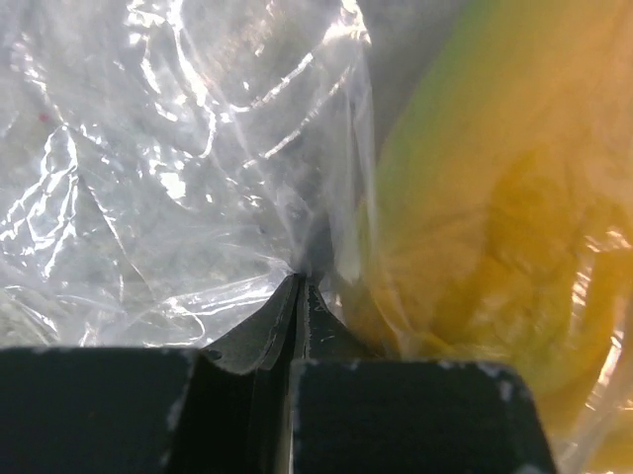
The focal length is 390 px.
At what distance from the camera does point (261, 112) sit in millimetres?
117

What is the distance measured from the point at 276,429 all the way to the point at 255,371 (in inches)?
0.73

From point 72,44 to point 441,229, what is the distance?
125 mm

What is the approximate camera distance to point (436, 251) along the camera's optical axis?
0.429ft

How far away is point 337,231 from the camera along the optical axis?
0.137m

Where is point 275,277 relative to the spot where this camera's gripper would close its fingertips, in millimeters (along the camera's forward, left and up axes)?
(3, 10, 3)

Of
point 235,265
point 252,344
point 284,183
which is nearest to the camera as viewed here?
point 252,344

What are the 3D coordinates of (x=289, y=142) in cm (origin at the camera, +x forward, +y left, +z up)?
(12.2, 0.8, 3.0)

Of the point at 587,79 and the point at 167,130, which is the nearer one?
the point at 587,79

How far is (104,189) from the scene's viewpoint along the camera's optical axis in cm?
13.8

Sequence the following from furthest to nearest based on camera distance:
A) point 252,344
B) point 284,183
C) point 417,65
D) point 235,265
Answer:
point 235,265
point 284,183
point 417,65
point 252,344

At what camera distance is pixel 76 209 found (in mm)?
143

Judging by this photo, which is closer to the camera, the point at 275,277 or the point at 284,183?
the point at 284,183

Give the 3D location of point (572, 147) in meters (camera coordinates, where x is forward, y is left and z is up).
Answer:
(0.112, -0.075, 0.027)

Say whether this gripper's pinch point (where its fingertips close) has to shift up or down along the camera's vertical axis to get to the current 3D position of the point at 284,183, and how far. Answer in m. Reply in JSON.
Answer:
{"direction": "up", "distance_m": 0.036}

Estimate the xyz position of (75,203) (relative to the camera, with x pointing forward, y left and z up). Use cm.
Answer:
(14.2, 8.9, 1.3)

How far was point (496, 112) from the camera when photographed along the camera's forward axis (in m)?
0.107

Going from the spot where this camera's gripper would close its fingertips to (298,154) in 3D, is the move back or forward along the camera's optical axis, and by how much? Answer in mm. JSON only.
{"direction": "back", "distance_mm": 26}

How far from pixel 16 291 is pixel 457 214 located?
187mm

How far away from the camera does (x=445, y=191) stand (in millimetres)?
119

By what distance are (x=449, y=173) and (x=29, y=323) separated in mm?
197

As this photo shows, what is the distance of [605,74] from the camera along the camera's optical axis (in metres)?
0.101

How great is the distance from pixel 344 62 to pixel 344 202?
4.4 cm

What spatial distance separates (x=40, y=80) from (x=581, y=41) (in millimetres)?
154

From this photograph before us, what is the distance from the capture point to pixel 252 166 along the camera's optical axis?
127 millimetres

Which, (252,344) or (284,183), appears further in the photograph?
(284,183)

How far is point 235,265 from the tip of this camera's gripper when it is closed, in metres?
0.026
